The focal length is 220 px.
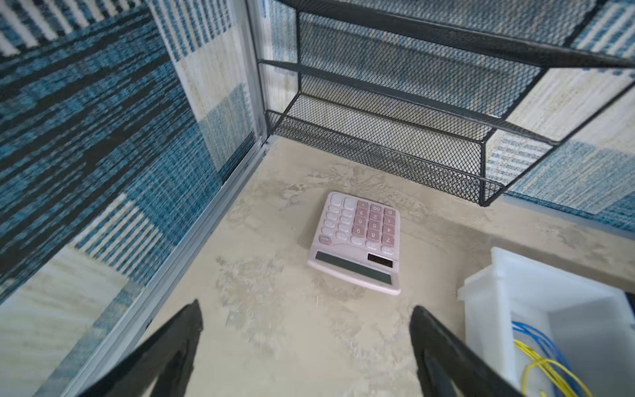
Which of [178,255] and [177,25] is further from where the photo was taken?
[178,255]

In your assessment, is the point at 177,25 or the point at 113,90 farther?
the point at 177,25

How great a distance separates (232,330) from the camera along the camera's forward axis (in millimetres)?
274

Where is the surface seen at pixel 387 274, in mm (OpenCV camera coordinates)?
(104, 98, 279)

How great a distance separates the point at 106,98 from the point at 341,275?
313 mm

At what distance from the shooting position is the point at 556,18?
9.40 inches

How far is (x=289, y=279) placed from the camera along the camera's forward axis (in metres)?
0.31

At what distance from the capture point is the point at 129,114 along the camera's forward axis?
0.839ft

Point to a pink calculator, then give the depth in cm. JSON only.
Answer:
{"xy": [358, 240], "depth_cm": 31.4}

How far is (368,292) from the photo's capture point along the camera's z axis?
11.75 inches

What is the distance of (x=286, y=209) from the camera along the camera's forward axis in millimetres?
374

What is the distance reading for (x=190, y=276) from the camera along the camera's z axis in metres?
0.31

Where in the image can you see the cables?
(546, 368)

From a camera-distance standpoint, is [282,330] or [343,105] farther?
[343,105]

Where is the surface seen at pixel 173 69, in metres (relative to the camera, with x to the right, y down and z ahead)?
(-0.172, -0.150, 0.291)

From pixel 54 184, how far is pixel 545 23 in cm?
53.3

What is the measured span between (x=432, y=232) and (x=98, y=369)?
48.1 cm

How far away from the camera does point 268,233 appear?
34.9 centimetres

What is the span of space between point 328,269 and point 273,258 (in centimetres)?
9.3
